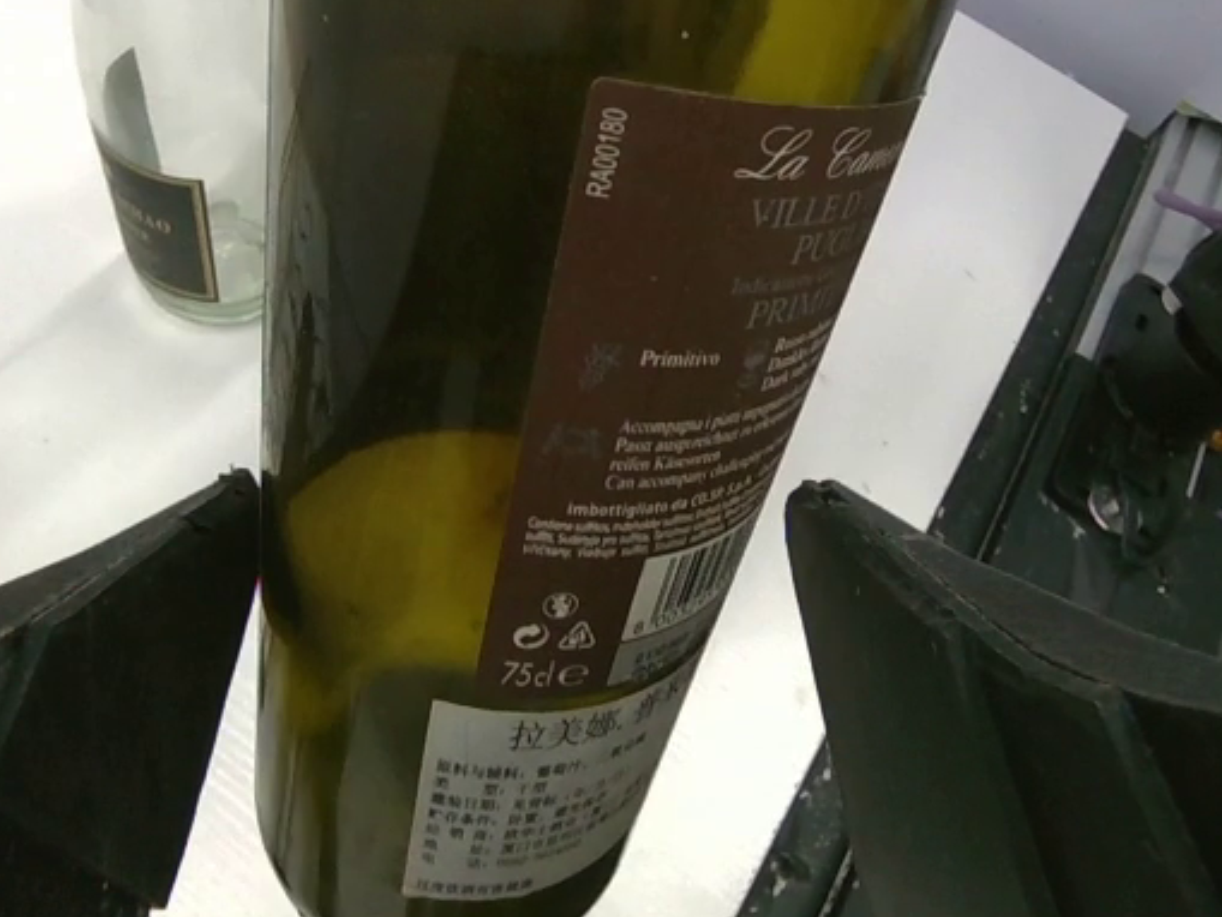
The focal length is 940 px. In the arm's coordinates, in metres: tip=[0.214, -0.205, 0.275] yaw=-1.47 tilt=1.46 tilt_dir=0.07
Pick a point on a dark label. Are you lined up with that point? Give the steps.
Dark label: pixel (719, 212)
Going straight down, the gripper lands at: (527, 504)
Offset right in the image ≈ 0.004 m
Offset up in the image ≈ -0.009 m, ignoring height (the point only appears above the landing spot because of the viewpoint)
Image right, in the arm's axes = (cos(yaw), sin(yaw)) = (cos(-1.47), sin(-1.47)) = (0.101, -0.995)
Image up, in the arm's axes = (-sin(yaw), cos(yaw)) = (0.995, 0.101)
Move = offset right × image right + offset up × image up = 0.004 × (0.101, -0.995) + (-0.009) × (0.995, 0.101) = (-0.009, -0.005) m
New position = tip + move = (0.214, -0.205) + (-0.009, -0.005) = (0.205, -0.210) m
Length of the move = √((-0.009)² + (-0.005)²) = 0.010 m
Lined up (within 0.02 m)? 0.010 < 0.02, so yes
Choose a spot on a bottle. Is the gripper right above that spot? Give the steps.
Bottle: pixel (606, 44)
Going straight down, the gripper lands at: (527, 504)
Offset right in the image ≈ -0.008 m, ignoring height (the point only appears right of the landing spot because of the viewpoint)
Offset up in the image ≈ -0.002 m
Image right, in the arm's axes = (cos(yaw), sin(yaw)) = (cos(-1.47), sin(-1.47)) = (0.101, -0.995)
Image up, in the arm's axes = (-sin(yaw), cos(yaw)) = (0.995, 0.101)
Move = offset right × image right + offset up × image up = -0.008 × (0.101, -0.995) + (-0.002) × (0.995, 0.101) = (-0.003, 0.008) m
New position = tip + move = (0.214, -0.205) + (-0.003, 0.008) = (0.211, -0.197) m
Length of the move = √((-0.003)² + 0.008²) = 0.009 m
Lined up (within 0.02 m)? 0.009 < 0.02, so yes
